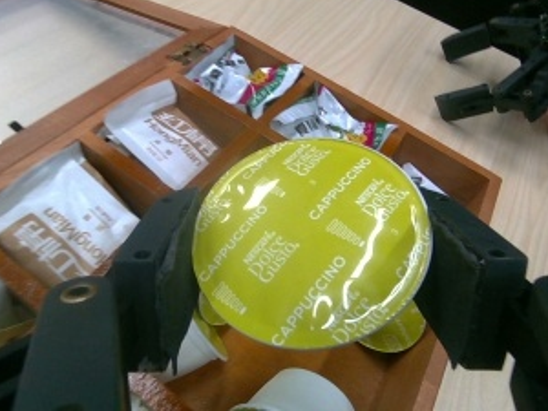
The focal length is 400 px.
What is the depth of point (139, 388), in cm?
13.2
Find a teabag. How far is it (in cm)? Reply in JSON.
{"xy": [57, 220], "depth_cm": 17.3}
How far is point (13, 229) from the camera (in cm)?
16.3
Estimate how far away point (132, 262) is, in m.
0.070
